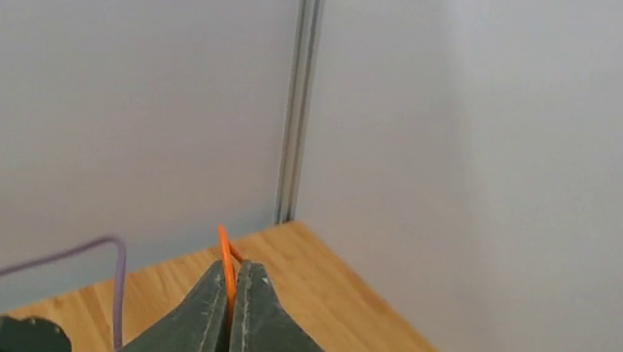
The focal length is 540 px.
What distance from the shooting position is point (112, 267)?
93.2 centimetres

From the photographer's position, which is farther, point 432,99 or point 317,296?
point 317,296

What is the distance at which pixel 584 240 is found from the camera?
648 millimetres

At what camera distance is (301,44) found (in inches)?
37.59

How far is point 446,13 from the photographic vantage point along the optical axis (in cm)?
73.5

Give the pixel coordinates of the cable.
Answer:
(227, 252)

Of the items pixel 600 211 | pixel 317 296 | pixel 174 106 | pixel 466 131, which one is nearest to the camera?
pixel 600 211

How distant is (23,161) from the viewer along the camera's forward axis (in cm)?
75.9

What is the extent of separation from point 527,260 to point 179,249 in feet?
2.025

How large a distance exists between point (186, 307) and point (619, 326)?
2.180 ft

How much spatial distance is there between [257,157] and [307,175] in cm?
10.7

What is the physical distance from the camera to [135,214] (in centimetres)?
92.4

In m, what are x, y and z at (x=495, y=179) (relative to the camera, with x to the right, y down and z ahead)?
(0.234, 0.006, 0.727)

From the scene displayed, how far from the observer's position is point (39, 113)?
74.2 cm

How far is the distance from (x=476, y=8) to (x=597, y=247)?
1.037 feet

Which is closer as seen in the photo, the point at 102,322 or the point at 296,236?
the point at 102,322

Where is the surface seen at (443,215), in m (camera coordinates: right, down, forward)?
(0.190, 0.059, 0.811)

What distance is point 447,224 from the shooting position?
2.650 ft
